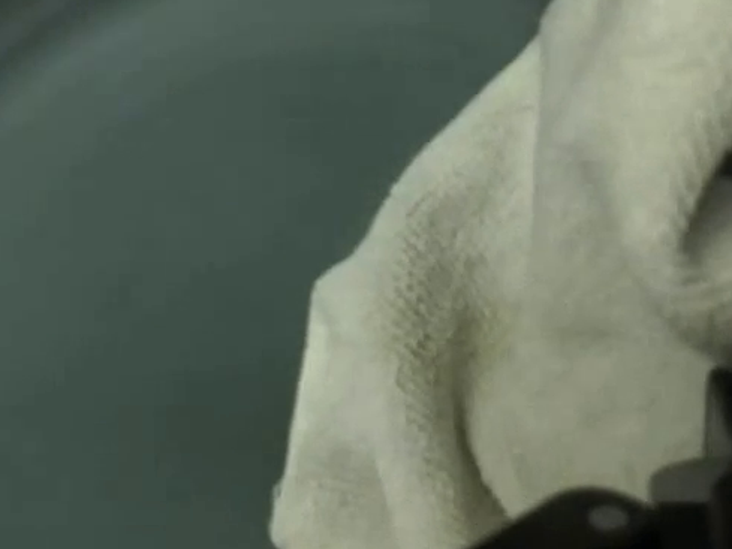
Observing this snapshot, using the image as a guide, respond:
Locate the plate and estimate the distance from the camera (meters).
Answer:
(84,328), 0.220 meters

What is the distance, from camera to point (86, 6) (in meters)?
0.201

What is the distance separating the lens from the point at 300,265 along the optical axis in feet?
0.704

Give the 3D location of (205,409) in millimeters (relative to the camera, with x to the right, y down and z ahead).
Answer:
(-30, 26, 223)

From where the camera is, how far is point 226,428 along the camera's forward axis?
223 mm

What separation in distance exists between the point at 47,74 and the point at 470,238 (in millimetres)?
84

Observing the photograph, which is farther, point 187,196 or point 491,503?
point 187,196

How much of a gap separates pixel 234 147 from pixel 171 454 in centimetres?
6.2

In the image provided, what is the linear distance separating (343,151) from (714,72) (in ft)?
0.282

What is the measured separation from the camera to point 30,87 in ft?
0.682

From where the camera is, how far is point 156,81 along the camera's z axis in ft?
0.679

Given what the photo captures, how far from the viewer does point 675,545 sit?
120 mm

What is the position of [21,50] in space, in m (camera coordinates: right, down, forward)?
(-0.058, -0.039, 0.204)

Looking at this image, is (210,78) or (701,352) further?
(210,78)

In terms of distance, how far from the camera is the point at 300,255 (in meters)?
0.214

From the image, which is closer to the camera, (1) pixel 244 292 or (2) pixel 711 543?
(2) pixel 711 543

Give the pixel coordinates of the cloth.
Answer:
(623,401)

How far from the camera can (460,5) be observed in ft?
0.654
